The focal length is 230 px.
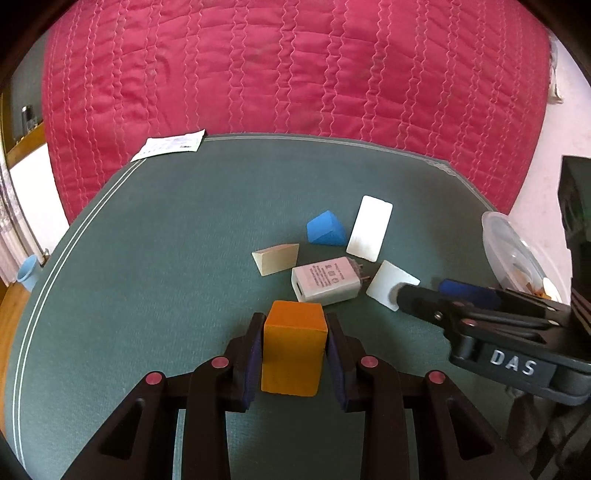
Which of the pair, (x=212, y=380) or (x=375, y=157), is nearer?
(x=212, y=380)

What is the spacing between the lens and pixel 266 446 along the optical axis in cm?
9.6

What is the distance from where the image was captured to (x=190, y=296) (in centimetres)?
16.1

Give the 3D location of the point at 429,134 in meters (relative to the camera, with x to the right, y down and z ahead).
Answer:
(0.347, -0.328, 0.456)

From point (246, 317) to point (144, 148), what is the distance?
44.9 cm

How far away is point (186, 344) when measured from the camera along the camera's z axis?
0.134 meters

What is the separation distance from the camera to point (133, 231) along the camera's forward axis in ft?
0.670

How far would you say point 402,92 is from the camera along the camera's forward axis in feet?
1.258

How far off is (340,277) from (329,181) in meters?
0.189

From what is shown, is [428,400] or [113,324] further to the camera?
[113,324]

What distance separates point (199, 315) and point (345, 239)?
5.74 inches

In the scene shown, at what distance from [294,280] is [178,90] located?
1.600 ft

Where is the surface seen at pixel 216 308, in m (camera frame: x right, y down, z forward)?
(-0.059, 0.036, 0.157)

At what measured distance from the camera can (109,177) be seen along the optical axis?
42.4cm

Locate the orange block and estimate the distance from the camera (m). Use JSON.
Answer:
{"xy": [294, 351], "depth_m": 0.102}

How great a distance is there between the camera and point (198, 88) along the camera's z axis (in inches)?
13.68

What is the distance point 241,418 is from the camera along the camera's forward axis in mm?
106

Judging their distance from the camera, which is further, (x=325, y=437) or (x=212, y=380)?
(x=325, y=437)
